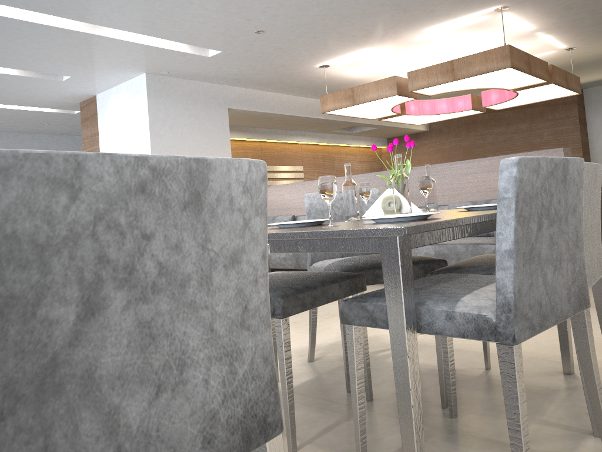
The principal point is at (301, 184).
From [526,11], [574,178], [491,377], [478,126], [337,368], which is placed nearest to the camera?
[574,178]

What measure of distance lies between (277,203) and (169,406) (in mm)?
5717

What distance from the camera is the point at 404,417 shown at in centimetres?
113

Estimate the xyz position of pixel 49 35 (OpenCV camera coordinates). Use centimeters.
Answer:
(-234, -140, 484)

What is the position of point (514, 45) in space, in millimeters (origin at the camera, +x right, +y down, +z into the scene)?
(2639, -1732, 6436)

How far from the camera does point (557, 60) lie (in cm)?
738

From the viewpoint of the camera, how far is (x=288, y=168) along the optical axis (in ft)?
32.3

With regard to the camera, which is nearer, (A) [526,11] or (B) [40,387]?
(B) [40,387]

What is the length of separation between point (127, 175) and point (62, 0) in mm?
4252

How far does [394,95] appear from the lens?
19.4 ft

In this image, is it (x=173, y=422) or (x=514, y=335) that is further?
(x=514, y=335)

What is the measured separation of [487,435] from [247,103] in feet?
21.2

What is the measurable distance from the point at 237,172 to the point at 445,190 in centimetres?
438

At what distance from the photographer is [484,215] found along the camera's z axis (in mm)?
1397

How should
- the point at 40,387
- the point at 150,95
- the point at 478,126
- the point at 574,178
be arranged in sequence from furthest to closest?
the point at 478,126, the point at 150,95, the point at 574,178, the point at 40,387

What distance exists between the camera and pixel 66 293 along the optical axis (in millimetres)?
484

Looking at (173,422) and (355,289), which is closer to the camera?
(173,422)

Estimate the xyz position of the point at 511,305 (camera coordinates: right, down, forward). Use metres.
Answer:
(0.43, 0.24, 1.05)

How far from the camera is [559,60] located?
739 centimetres

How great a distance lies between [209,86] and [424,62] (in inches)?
114

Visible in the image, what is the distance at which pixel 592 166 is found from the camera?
161 cm

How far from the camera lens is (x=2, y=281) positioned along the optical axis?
0.44 metres

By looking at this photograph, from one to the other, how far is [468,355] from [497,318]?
1.31 meters
